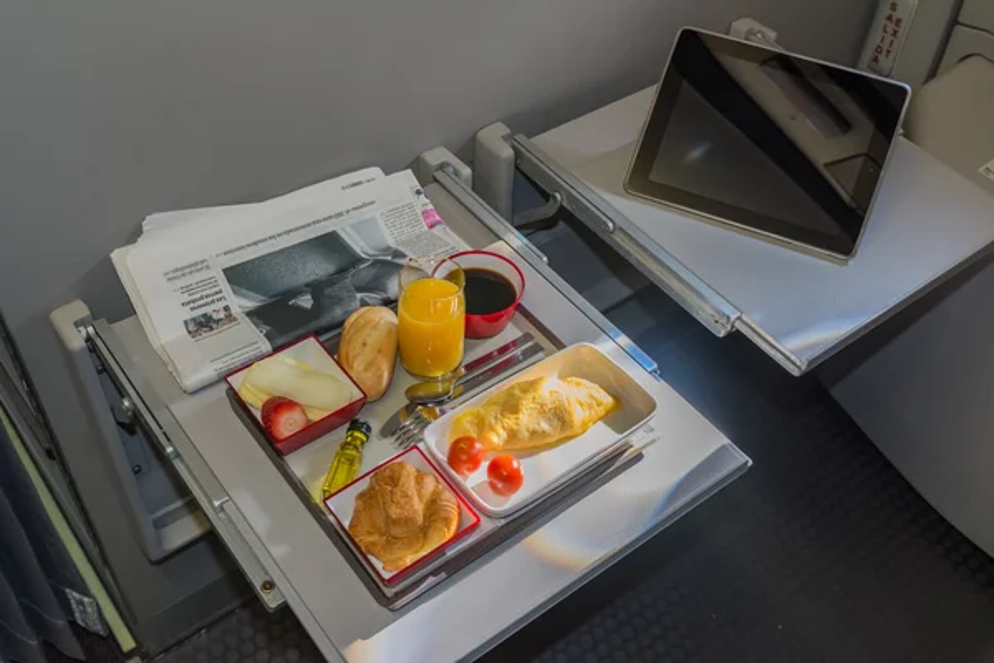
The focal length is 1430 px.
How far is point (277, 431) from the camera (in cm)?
120.7
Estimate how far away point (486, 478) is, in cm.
119.1
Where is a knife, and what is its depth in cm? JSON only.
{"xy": [476, 378], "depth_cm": 128.4}
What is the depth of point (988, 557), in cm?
191.3
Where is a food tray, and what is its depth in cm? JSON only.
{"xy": [381, 450], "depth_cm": 122.9}
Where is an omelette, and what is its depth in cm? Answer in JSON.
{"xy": [535, 413], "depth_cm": 121.6}
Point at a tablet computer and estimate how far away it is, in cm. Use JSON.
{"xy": [767, 141], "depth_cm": 146.0}
